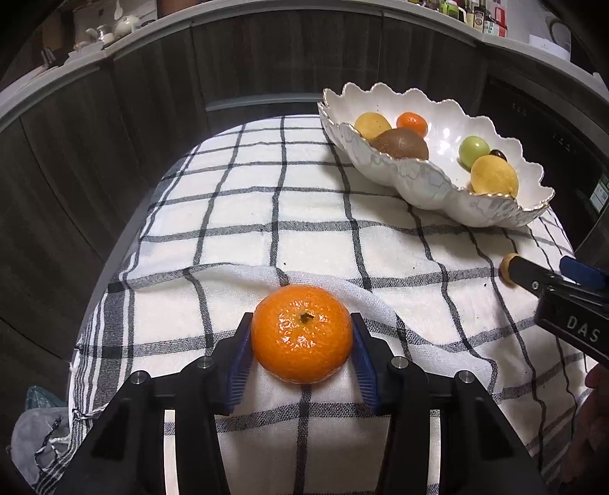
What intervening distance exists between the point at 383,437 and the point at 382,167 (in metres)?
0.177

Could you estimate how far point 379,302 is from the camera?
127 millimetres

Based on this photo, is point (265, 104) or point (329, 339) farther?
point (265, 104)

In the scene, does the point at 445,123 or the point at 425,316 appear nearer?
the point at 425,316

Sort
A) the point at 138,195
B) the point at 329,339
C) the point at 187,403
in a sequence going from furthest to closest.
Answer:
the point at 138,195, the point at 329,339, the point at 187,403

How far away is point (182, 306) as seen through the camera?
13.9 centimetres

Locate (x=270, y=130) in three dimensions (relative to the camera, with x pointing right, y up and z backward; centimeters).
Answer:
(-4.8, 19.3, -31.0)

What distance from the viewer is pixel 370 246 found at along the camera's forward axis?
168 mm

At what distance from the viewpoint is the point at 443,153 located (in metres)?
0.260

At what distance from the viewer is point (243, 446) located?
89 millimetres

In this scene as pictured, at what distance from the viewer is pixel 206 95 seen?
620mm

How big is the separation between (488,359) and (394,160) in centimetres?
15.2

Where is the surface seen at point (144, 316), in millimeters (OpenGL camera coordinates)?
(-110, -40, -133)

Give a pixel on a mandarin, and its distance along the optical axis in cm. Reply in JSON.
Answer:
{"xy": [302, 333], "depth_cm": 9.0}

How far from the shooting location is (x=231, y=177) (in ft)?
0.752

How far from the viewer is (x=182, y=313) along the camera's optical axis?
0.136m

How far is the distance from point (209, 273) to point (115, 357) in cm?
9.5

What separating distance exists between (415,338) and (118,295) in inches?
8.31
